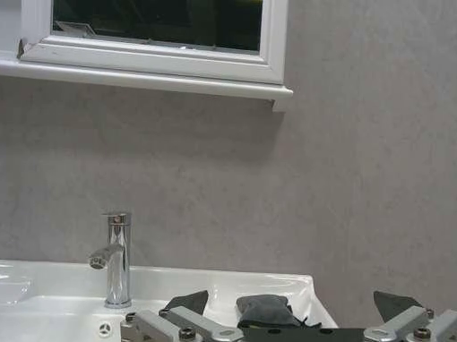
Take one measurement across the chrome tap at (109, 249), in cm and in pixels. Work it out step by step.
True size ~ 18.7 cm
Edge pixels: (109, 307), (110, 213)
Size in the image = sqrt((110 - 109)**2 + (307 - 213)**2) = 94 px
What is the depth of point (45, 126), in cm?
72.2
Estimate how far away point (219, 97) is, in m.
0.747
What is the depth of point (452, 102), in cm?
78.6
